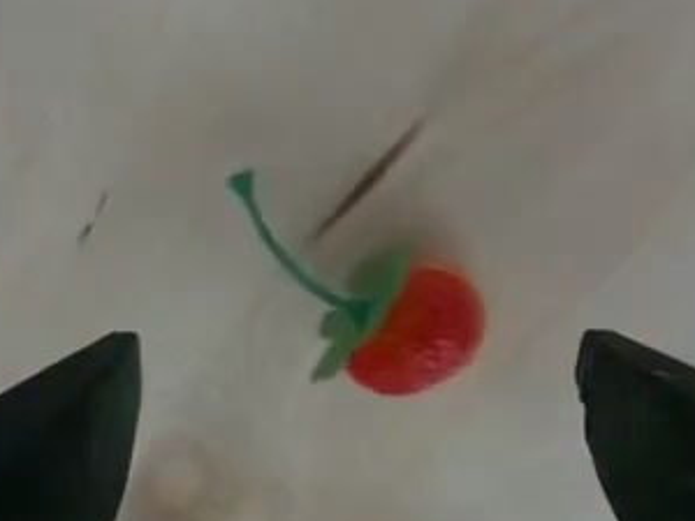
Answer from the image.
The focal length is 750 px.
Looking at the spot at pixel (x=103, y=443) and the spot at pixel (x=24, y=512), the one further back is the spot at pixel (x=103, y=443).
Looking at the spot at pixel (x=508, y=411) and the spot at pixel (x=86, y=12), the one further back is the spot at pixel (x=508, y=411).
Looking at the spot at pixel (x=172, y=517) and the stemmed strawberry located at (x=408, y=325), the one further back is the spot at pixel (x=172, y=517).
The photo places the spot at pixel (x=165, y=357) at a depth of 145 millimetres.
The vector from the stemmed strawberry located at (x=408, y=325) to the spot at pixel (x=165, y=357) has a length of 48 millimetres.
Looking through the camera, the spot at pixel (x=82, y=262) is about 136 millimetres away.
The vector from the spot at pixel (x=86, y=12) to the spot at pixel (x=82, y=262) has a length of 45 millimetres.
